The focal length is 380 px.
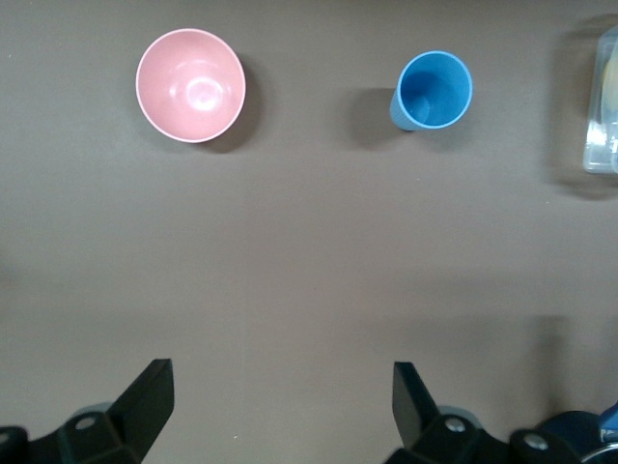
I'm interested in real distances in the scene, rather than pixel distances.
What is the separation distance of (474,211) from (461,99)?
172 mm

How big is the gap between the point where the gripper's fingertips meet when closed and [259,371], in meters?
0.426

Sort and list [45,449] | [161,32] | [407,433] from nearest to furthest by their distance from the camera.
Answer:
[45,449] → [407,433] → [161,32]

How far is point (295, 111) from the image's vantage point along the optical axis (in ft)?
1.682

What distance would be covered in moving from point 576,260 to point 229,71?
0.555 metres

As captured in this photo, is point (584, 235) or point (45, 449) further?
point (584, 235)

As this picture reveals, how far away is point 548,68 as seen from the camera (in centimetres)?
50.7

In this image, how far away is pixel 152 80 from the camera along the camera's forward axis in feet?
1.545

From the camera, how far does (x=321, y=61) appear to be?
505mm

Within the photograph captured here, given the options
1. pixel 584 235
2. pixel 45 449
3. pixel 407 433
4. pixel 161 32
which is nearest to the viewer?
pixel 45 449

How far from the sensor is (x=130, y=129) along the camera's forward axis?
515mm

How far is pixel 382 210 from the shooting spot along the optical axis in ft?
1.737

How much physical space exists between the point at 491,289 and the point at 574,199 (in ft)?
0.566

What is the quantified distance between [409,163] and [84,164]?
45.6 cm

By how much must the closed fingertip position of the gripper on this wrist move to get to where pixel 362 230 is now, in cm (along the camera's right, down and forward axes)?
(8.4, -6.4, 36.9)

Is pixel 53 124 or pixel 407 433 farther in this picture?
pixel 53 124

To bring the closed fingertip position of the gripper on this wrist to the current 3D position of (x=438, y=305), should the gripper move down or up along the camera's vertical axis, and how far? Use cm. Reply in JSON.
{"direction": "down", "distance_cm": 4.6}

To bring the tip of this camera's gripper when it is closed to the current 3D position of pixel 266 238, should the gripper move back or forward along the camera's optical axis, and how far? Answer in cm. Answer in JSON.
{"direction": "forward", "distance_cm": 37.0}

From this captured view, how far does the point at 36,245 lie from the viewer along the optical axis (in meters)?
0.534

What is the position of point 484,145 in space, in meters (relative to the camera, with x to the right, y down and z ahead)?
(0.241, -0.123, 0.519)

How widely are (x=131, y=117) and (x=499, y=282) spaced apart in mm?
573

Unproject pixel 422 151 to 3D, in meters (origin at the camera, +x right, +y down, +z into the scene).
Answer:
(0.155, -0.114, 0.520)

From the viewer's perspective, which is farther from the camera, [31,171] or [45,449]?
[31,171]

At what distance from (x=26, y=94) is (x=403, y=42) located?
52.0cm

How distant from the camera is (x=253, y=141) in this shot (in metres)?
0.517

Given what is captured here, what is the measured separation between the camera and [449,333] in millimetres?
552

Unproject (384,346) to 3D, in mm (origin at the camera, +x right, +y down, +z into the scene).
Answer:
(109, 168, 554)
